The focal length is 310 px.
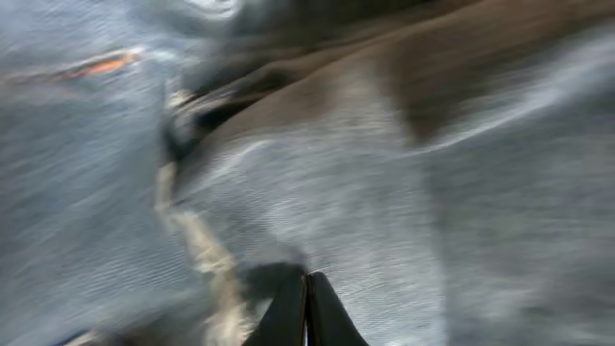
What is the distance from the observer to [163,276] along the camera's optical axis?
8.5 cm

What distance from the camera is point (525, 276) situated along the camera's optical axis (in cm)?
11.7

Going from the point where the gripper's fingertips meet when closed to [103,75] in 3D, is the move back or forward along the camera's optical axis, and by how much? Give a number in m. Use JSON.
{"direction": "back", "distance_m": 0.019}

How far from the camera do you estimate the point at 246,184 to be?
0.303 ft

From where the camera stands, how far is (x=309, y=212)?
0.101 meters

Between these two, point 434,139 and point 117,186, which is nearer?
point 117,186

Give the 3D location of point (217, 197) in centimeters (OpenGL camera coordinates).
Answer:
(-2.6, -0.7, -9.0)

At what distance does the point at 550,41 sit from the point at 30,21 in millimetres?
154

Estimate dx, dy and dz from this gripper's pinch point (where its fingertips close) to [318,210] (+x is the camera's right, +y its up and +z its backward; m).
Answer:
(0.004, 0.022, -0.006)

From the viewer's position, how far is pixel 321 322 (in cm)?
6.2

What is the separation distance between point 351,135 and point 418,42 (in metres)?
0.042

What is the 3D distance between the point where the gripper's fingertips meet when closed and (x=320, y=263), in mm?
10

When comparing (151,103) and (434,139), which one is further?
(434,139)

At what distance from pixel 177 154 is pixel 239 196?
0.070 feet

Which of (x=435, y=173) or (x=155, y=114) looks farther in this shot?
(x=435, y=173)

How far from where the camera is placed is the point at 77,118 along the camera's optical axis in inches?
2.91

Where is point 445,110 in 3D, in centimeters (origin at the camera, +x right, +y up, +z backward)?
(4.7, 2.2, -10.8)

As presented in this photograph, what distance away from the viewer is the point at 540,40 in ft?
0.364

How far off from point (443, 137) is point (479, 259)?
49mm

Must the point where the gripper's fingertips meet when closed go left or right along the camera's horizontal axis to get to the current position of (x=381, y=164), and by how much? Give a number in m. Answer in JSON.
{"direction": "right", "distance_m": 0.026}

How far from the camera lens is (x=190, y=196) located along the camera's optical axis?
8.8cm

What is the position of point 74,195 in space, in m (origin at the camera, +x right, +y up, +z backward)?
(-0.056, -0.005, -0.074)

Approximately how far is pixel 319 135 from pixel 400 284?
61 millimetres

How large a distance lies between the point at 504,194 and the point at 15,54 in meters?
0.148

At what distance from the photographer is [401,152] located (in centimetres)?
10.8
